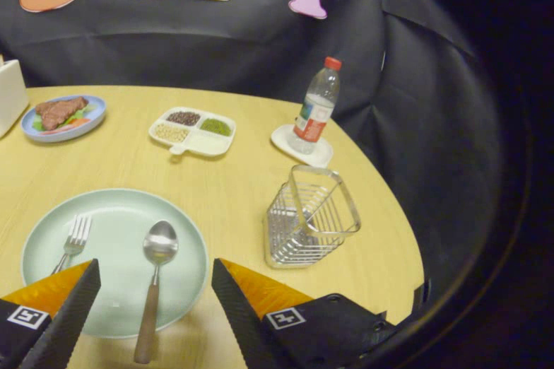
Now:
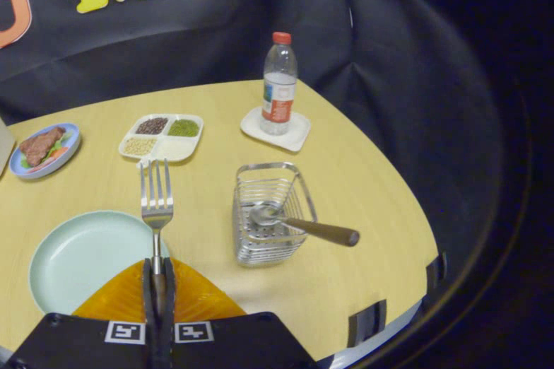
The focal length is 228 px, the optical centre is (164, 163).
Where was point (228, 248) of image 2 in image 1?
[259, 248]
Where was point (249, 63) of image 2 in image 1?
[277, 84]
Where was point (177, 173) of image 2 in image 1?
[207, 167]
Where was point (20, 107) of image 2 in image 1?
[39, 73]
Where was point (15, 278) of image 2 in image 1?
[0, 250]
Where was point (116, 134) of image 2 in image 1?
[143, 118]
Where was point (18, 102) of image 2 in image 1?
[38, 68]
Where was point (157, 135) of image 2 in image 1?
[189, 127]
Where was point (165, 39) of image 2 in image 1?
[207, 41]
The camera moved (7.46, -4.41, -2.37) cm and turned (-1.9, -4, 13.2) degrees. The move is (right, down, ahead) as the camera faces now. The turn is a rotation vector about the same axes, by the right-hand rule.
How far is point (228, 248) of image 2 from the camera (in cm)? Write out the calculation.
Match in image 1: (259, 248)
Lens distortion: too large to triangulate
Depth ≈ 26.2 cm
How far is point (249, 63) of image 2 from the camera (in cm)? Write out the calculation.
Match in image 1: (277, 84)
Lens distortion: too large to triangulate
Depth ≈ 73.1 cm
